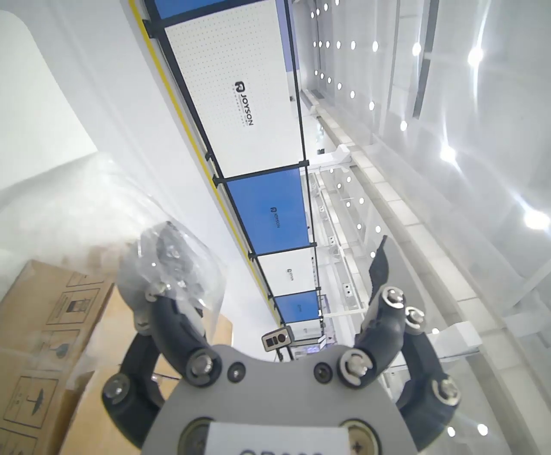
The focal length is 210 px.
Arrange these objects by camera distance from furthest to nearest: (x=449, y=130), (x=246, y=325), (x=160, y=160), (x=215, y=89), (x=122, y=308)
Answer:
(x=449, y=130) > (x=246, y=325) > (x=215, y=89) > (x=160, y=160) > (x=122, y=308)

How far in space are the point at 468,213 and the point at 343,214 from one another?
11.216ft

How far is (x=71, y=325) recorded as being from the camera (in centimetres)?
16.4

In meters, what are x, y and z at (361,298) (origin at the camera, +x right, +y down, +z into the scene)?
(2.551, 2.202, 6.349)

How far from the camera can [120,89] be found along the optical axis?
3.976ft

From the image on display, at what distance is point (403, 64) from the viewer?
4438 millimetres

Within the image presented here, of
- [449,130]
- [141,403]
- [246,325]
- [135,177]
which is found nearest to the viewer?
[141,403]

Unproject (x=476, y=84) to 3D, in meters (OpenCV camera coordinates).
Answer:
(3.438, -2.500, 3.220)

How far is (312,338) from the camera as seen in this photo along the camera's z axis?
520.7cm

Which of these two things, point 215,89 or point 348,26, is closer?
point 215,89

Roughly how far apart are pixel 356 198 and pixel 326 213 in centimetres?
124.0

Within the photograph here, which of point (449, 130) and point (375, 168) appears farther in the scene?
point (375, 168)

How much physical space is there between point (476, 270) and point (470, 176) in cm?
199.3

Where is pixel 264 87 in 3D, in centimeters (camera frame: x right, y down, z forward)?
(-14.8, -130.2, 187.6)

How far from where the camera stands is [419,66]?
409.6 centimetres

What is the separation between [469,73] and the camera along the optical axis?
3.264m

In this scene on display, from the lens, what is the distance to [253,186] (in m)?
2.549

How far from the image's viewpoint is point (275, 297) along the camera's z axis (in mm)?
4072

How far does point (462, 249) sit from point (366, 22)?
6.067m

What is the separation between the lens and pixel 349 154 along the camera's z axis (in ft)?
20.516

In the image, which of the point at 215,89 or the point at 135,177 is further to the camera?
the point at 215,89

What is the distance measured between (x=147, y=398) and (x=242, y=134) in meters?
2.342

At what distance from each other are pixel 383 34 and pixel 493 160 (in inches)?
152.20
